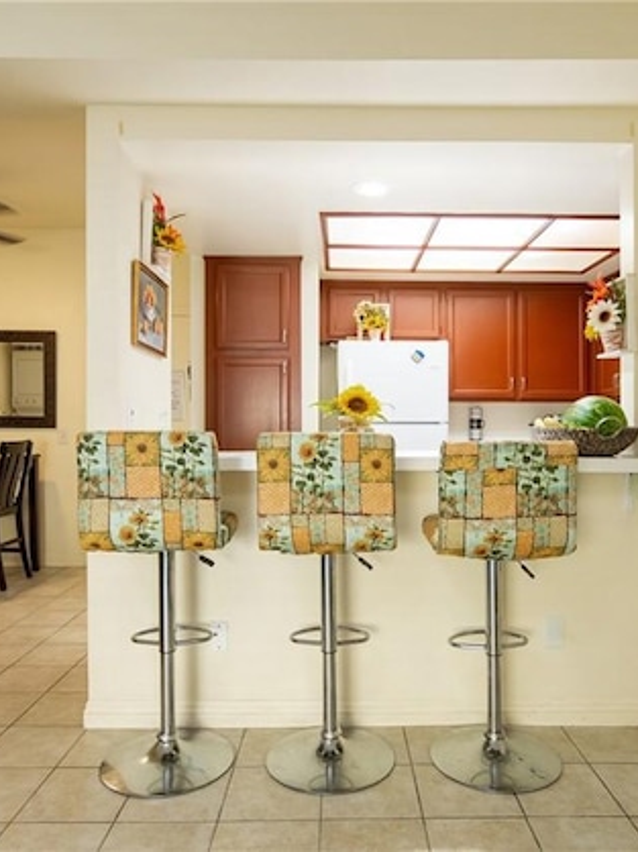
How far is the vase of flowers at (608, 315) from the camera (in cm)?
234.8
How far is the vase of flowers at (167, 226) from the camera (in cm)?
265.4
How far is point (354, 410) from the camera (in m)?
2.250
